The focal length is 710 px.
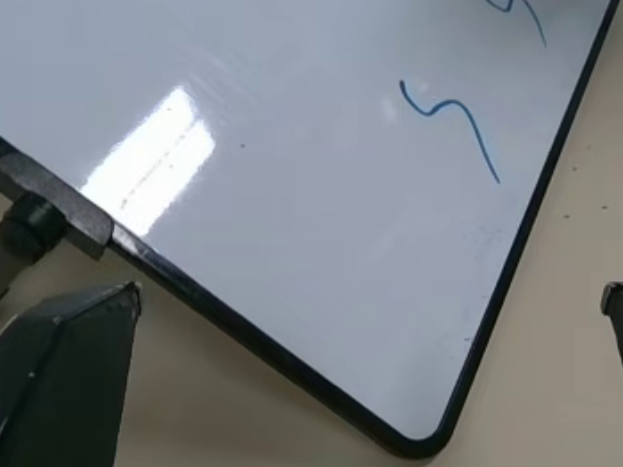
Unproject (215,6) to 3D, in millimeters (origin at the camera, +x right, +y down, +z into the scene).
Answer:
(-29, -69, 213)

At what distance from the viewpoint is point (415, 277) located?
207 mm

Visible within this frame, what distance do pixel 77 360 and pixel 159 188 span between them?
4.22 inches

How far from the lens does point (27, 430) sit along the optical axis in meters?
0.065

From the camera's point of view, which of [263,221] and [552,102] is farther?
[552,102]

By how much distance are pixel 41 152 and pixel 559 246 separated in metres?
0.164

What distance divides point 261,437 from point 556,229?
123 mm

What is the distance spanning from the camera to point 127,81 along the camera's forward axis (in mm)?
189

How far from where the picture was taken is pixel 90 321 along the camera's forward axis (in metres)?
0.083

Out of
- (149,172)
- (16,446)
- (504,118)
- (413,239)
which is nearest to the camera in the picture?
(16,446)

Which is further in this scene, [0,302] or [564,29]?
[564,29]

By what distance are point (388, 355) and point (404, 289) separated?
2.2 centimetres

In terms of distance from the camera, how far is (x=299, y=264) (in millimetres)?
191

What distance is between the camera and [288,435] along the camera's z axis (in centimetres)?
20.1

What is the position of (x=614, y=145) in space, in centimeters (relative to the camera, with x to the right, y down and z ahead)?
(11.5, -3.4, 26.6)

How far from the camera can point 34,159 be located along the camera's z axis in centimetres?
16.8

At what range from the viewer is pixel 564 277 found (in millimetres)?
228

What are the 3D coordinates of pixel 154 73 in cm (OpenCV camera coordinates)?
(-4.3, -4.4, 19.3)

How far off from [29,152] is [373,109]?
0.108 metres

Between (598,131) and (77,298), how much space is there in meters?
0.237

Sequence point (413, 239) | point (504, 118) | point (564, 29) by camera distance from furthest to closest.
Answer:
1. point (564, 29)
2. point (504, 118)
3. point (413, 239)

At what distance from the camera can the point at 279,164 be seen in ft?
0.662

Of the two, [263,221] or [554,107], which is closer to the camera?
[263,221]
